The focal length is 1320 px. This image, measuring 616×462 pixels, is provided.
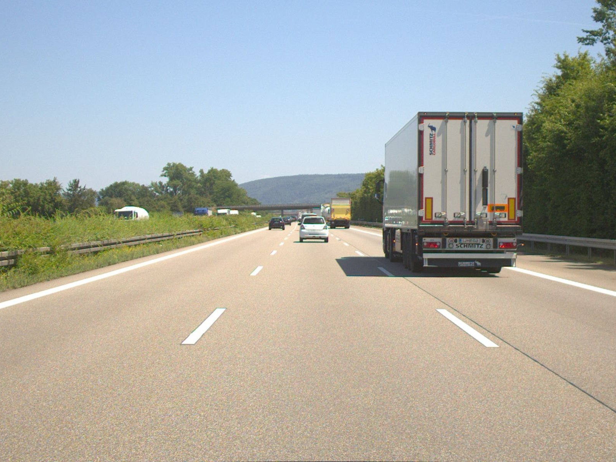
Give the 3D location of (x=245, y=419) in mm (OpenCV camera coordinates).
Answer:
(-460, 1380, 9718)

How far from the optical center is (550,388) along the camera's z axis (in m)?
11.6

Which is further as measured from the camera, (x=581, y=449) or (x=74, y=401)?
(x=74, y=401)

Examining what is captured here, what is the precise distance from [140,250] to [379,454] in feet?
119

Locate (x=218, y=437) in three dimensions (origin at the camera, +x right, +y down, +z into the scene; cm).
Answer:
(-62, 141, 910)

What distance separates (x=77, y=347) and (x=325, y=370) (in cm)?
351

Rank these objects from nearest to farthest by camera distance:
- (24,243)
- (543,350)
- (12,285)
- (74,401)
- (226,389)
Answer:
1. (74,401)
2. (226,389)
3. (543,350)
4. (12,285)
5. (24,243)

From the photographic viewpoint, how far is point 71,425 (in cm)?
952

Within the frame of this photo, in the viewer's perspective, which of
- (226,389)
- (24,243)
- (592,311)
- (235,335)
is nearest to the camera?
(226,389)

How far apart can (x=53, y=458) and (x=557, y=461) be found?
10.3 ft

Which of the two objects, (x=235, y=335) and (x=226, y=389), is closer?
(x=226, y=389)

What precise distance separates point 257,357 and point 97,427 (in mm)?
4821

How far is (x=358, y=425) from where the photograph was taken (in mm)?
9676

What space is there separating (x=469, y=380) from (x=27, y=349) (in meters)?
5.23

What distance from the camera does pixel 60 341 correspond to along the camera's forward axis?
1571cm

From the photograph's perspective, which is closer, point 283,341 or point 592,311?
point 283,341

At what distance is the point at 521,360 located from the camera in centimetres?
1391

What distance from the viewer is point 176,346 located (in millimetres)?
15117

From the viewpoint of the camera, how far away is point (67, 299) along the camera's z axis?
2334cm

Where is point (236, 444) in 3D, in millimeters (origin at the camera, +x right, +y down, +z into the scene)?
(-470, 1395, 8692)

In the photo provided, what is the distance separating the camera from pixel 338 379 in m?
12.1

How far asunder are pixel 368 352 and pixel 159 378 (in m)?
3.09

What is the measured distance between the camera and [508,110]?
31320 millimetres
